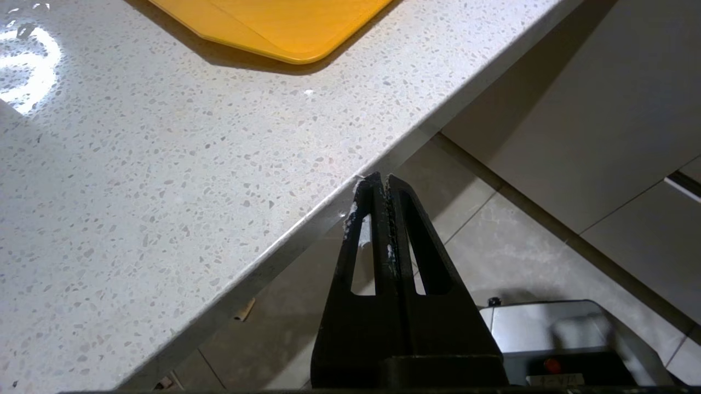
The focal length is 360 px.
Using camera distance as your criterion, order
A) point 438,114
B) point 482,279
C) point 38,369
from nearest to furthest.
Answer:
point 38,369
point 438,114
point 482,279

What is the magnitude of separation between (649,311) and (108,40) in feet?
4.114

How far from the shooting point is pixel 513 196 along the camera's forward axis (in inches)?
43.81

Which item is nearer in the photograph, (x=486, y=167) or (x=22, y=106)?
(x=22, y=106)

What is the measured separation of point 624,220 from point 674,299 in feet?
0.823

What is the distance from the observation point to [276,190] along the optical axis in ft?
0.716

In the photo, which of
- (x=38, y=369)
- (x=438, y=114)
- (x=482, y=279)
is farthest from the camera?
(x=482, y=279)

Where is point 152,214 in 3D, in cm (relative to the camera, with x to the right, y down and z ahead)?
(-12.1, 0.9, 21.6)

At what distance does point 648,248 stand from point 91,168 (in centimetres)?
102.1

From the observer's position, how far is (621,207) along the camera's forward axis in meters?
0.777

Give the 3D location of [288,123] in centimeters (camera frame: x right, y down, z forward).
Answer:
(-4.2, -5.1, 24.0)

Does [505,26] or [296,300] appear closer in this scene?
[505,26]

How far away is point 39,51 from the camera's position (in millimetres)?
286

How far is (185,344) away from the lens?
0.647ft

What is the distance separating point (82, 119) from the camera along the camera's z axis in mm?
252

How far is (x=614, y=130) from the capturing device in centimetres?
67.0

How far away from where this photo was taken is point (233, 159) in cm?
23.0

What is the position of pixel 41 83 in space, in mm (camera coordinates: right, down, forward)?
(-236, -89, 270)

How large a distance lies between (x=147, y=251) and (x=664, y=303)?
4.016 feet

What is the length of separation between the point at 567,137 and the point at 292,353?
83.3 cm

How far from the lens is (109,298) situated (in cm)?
19.5

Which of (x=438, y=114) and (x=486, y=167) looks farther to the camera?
(x=486, y=167)

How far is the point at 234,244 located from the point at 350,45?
0.555 ft
